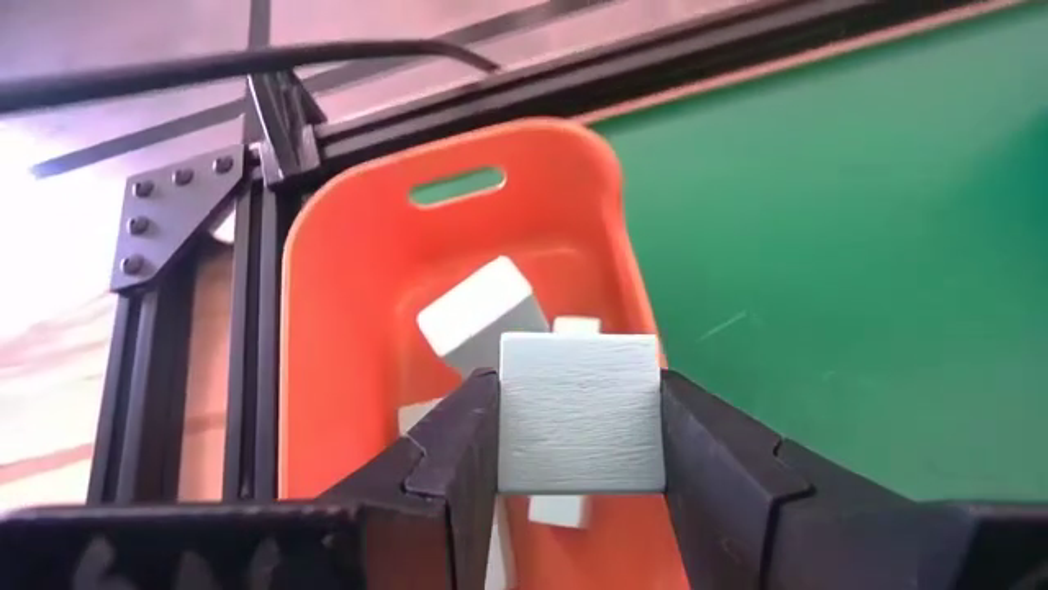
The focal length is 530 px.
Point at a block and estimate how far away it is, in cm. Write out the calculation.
Location: (580, 420)
Edge pixels: (581, 335), (581, 492)
Size in the image = 492 - 335 = 157 px
Physical size ≈ 2.8 cm
Depth = focal length × physical size / size in the image = 530 × 2.8 / 157 = 9.5 cm
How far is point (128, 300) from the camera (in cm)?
22.3
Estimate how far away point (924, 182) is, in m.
0.20
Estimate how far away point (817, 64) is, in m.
0.22
